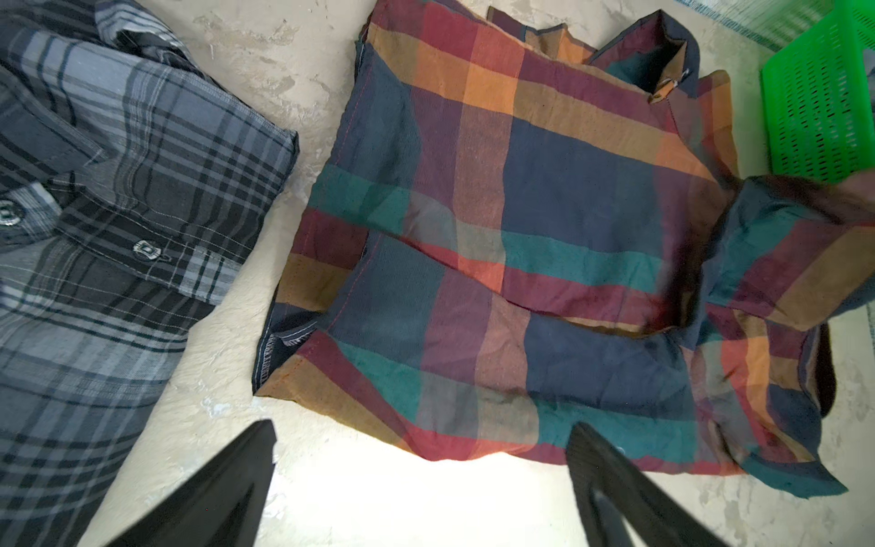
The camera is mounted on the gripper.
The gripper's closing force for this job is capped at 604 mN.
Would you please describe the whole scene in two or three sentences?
A multicoloured checked cloth item lies partly folded on a pale, worn-looking surface, with a grey and black plaid garment with buttons to its left. Part of a bright green perforated plastic container is visible at the upper right. Two dark, blurry gripper fingers reach in from the bottom edge.
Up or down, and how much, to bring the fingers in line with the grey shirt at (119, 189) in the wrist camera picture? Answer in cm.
4.5 centimetres up
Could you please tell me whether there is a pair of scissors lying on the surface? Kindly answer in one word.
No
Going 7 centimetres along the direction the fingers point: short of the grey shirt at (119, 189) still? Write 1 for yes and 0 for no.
1
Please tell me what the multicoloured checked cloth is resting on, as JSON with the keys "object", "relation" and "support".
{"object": "multicoloured checked cloth", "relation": "on", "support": "pale surface"}
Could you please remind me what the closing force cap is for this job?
It is 604 mN.
